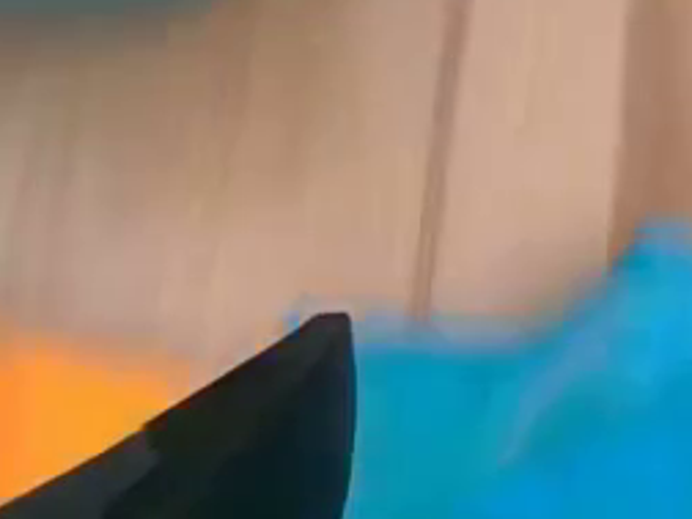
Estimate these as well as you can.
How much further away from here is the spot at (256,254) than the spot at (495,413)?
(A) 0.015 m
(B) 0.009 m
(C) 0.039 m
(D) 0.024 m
(C)
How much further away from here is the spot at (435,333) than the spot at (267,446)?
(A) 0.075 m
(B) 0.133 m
(B)
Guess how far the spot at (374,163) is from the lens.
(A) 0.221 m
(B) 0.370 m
(A)
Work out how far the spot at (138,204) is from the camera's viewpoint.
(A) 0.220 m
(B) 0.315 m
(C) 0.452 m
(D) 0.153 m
(A)
